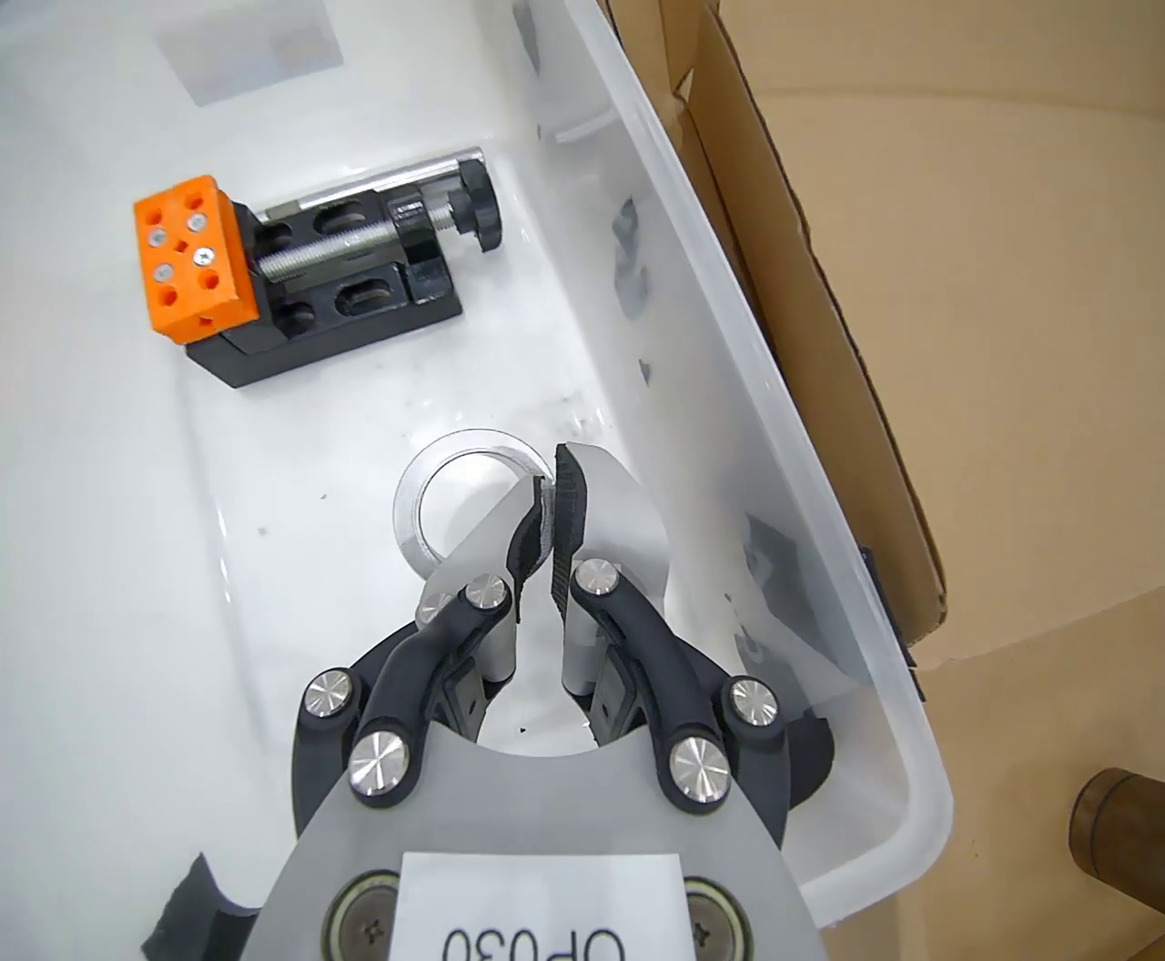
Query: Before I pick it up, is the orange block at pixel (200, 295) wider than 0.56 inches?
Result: Yes.
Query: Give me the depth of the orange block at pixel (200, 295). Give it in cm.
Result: About 14.5 centimeters.
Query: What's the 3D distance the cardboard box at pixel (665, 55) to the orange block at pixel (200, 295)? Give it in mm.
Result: About 187 millimeters.
